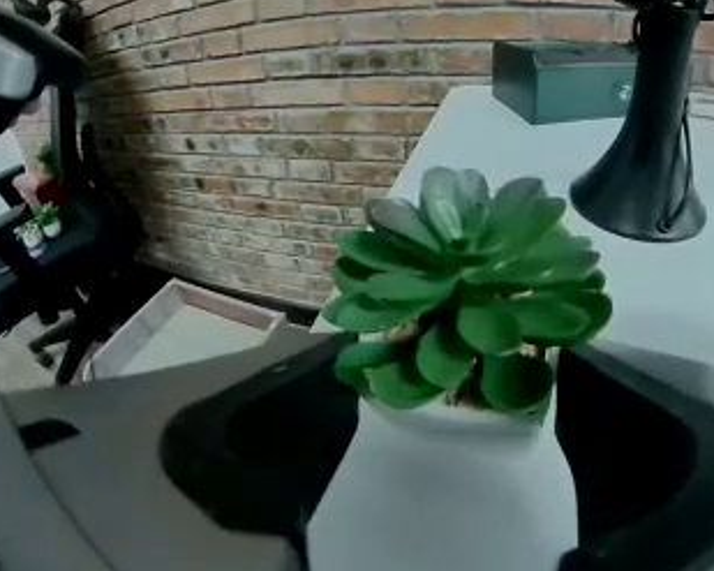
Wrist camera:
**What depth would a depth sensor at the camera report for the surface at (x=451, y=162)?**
Approx. 11.3in.

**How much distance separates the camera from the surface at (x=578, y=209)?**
Approx. 7.8in.

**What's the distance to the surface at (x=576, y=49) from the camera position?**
Approx. 11.4in.

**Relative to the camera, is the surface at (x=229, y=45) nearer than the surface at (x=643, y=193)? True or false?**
False.

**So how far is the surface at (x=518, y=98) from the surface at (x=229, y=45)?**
Approx. 25.3in.

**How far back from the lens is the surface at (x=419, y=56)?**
Approx. 20.3in.

